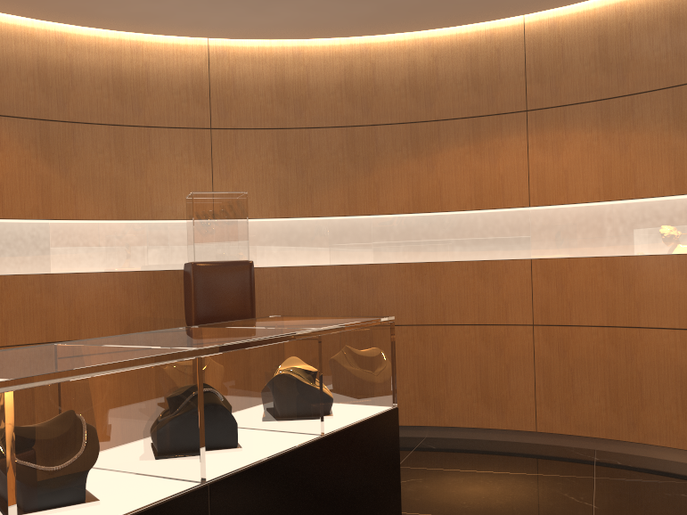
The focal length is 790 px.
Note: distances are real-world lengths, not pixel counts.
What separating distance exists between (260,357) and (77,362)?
2.10ft

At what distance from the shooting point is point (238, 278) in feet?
18.6

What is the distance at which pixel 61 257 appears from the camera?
5938 mm

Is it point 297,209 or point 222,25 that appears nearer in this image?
point 222,25

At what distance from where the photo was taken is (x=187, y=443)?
2101 millimetres

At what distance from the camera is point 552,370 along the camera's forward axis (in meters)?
6.07

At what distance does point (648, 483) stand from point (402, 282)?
2.42 m

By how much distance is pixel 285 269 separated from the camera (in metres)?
6.58

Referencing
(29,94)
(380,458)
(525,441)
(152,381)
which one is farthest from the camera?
(525,441)

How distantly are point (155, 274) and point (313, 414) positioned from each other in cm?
391

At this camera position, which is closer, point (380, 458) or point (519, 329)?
point (380, 458)

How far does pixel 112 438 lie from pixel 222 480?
453mm

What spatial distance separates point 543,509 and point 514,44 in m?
3.53

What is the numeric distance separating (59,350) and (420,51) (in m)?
4.92

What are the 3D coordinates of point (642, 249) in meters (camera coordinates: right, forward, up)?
(2.12, 5.65, 0.05)

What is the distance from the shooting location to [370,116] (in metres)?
6.58

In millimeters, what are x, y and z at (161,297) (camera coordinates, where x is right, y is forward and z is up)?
(-1459, 6318, -319)

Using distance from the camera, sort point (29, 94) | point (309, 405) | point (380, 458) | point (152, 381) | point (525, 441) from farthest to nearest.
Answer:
point (525, 441) > point (29, 94) > point (380, 458) > point (309, 405) > point (152, 381)

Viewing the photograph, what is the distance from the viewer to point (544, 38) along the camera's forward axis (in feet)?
20.0

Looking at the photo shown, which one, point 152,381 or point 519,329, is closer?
point 152,381

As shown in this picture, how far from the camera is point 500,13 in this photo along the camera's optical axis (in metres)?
6.02

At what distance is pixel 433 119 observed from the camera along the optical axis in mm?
6465

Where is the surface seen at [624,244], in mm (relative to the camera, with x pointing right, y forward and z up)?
(2028, 5742, 93)
